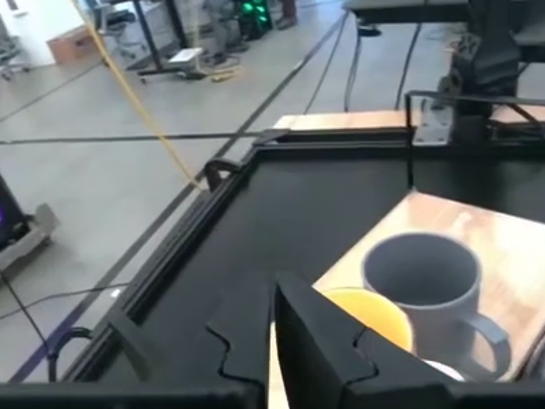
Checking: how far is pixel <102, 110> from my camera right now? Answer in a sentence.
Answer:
Pixel <102, 110> appears at a camera distance of 406.8 centimeters.
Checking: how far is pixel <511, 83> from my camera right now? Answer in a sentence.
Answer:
Pixel <511, 83> appears at a camera distance of 68.4 centimeters.
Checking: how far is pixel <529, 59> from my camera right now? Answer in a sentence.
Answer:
Pixel <529, 59> appears at a camera distance of 90.1 centimeters.
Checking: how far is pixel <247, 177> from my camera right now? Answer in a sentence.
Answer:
Pixel <247, 177> appears at a camera distance of 80.9 centimeters.
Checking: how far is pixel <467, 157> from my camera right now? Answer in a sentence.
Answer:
Pixel <467, 157> appears at a camera distance of 72.3 centimeters.
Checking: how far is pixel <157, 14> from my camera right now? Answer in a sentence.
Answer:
Pixel <157, 14> appears at a camera distance of 455.4 centimeters.
